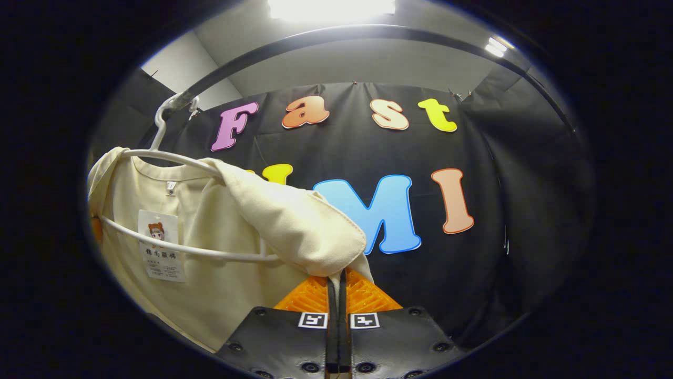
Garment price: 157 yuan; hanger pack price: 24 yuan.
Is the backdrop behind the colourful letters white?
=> No, the backdrop is black.
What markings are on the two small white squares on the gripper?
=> They have black-and-white blocky patterns, like fiducial markers.
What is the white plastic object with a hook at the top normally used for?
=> It is a hanger, normally used for hanging up clothes.
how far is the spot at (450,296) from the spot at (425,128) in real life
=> 33.3in
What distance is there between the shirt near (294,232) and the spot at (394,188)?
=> 19.8in
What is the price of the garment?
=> The garment's price is 157 yuan.
